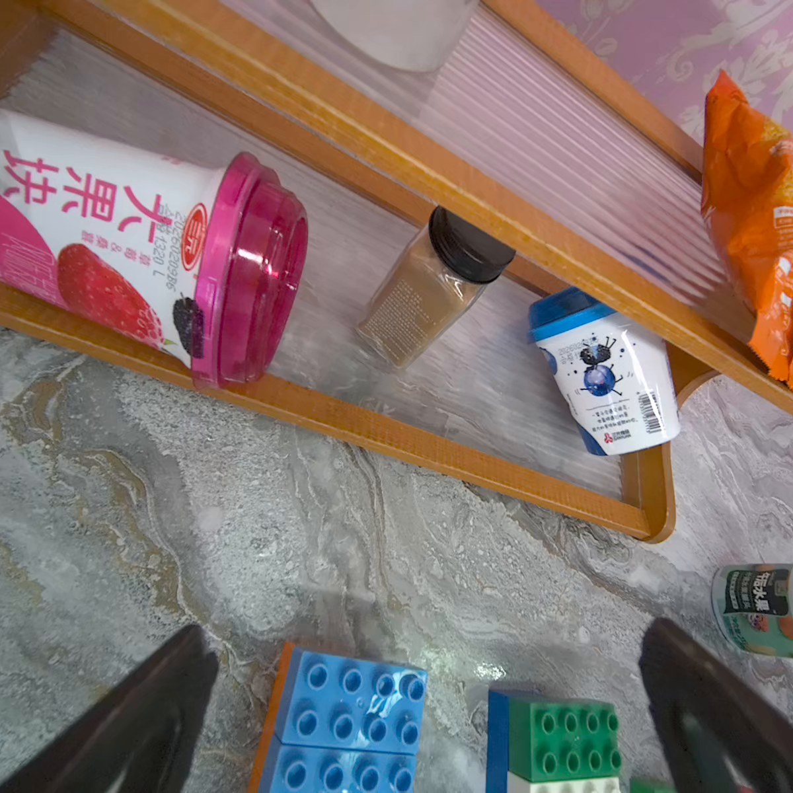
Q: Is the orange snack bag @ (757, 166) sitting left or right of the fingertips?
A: Right!
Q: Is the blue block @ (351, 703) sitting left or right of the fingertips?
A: Left!
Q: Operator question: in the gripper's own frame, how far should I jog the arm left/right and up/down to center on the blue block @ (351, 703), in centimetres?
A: Aligning the claw with the blue block @ (351, 703) in the gripper's frame takes 3.4 centimetres to the left and 11.6 centimetres down.
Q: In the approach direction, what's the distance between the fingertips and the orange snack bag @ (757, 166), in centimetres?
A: Close to 17.9 centimetres.
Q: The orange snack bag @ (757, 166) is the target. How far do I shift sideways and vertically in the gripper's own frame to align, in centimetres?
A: The gripper should go 16.1 centimetres to the right and 8.1 centimetres up.
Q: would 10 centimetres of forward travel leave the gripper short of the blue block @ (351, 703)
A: Nope.
